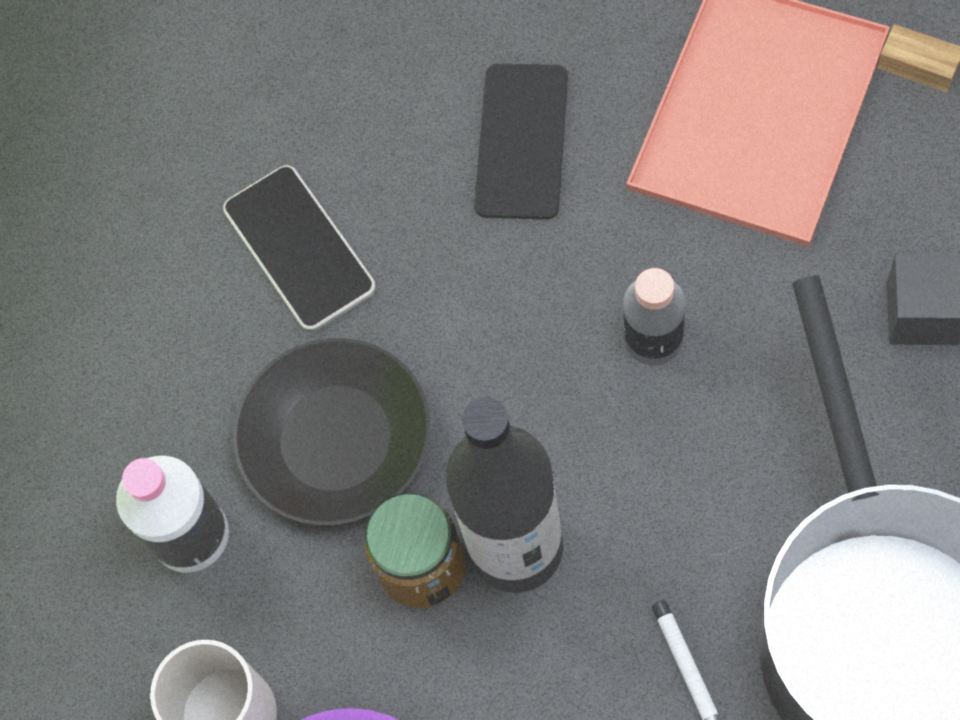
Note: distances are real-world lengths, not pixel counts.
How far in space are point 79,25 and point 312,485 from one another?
0.522 meters

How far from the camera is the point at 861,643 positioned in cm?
135.7

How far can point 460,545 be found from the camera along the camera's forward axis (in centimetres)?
137.3

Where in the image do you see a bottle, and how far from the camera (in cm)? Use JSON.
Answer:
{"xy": [504, 500], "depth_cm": 121.1}

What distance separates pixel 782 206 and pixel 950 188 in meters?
0.145

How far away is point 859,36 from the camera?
156.3cm

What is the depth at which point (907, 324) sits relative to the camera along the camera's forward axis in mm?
1413

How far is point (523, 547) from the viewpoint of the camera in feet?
4.225

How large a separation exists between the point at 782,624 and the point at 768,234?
13.47 inches

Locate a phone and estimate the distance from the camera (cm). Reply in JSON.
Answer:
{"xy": [299, 248], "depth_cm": 152.6}

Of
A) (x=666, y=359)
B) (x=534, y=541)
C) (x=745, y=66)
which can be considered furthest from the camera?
(x=745, y=66)

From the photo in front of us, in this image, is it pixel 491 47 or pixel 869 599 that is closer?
pixel 869 599

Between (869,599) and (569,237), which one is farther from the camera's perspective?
(569,237)

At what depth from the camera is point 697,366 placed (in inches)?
57.50

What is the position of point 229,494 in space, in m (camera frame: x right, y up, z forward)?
(-0.209, -0.112, 1.454)

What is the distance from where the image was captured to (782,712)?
1321 mm

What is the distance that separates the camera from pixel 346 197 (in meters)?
1.550

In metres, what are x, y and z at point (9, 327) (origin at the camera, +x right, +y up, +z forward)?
(-0.413, 0.029, 1.530)

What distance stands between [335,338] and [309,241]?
0.105 m
